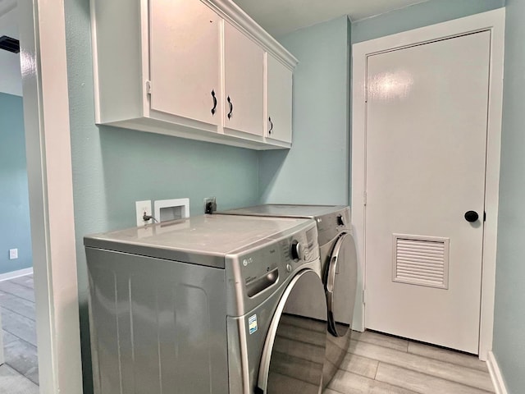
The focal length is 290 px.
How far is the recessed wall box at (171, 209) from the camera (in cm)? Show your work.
Endpoints: (153, 211), (189, 208)
True size ≈ 20.0 cm
Size in pixels = √((189 − 153)² + (211 − 208)²) = 36 px
Distance = focal length × true size ÷ size in pixels = 290 × 20.0 ÷ 36 = 161.1 cm
